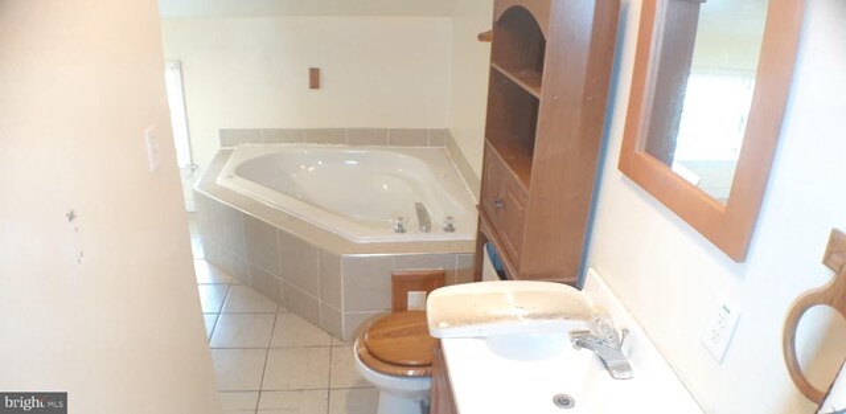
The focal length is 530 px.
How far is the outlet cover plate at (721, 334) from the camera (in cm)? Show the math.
Edge pixels: (731, 301), (711, 357)
Real size: about 9.8 cm
Size in pixels = sqrt((731 - 711)^2 + (357 - 301)^2) = 59 px
Depth = focal length * real size / size in pixels = 530 * 9.8 / 59 = 88.0 cm
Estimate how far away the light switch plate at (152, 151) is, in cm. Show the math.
Edge pixels: (149, 127), (155, 170)
Real size: about 10.5 cm
Size in pixels = sqrt((155 - 149)^2 + (170 - 127)^2) = 43 px
Depth = focal length * real size / size in pixels = 530 * 10.5 / 43 = 129.4 cm
